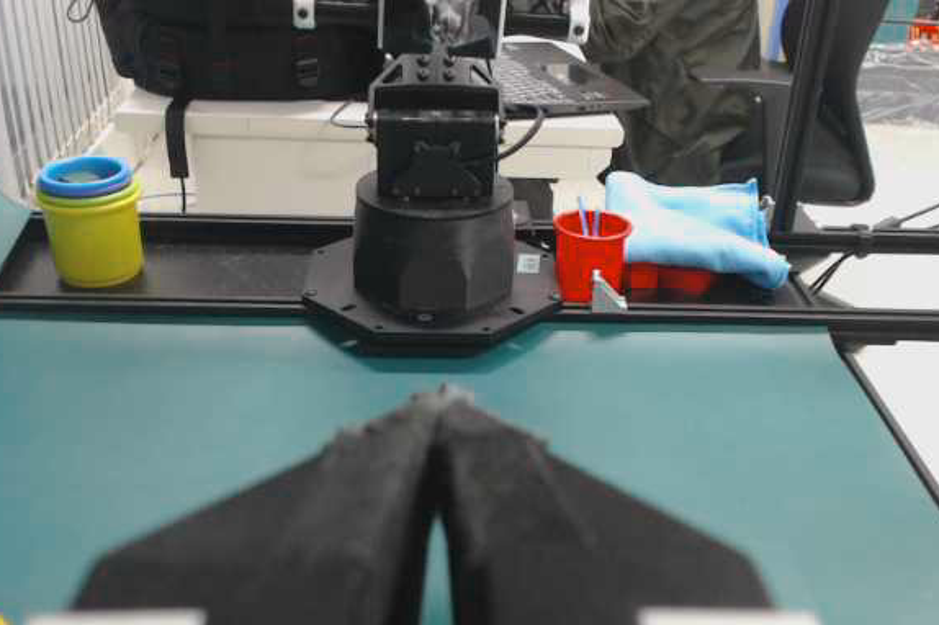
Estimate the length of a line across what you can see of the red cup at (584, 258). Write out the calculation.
Physical size ≈ 4.9 cm
Endpoints: (555, 258), (624, 258)
Apparent size = 624 − 555 = 69 px
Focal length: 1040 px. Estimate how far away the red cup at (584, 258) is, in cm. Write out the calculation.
Distance from the camera = focal length × physical size ÷ apparent size = 1040 × 4.9 ÷ 69 = 73.9 cm
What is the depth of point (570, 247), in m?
0.738
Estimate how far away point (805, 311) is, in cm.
75.0
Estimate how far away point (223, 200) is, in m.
1.273
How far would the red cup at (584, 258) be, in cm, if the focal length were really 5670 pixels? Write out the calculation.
Distance from the camera = focal length × physical size ÷ apparent size = 5670 × 4.9 ÷ 69 = 402.7 cm
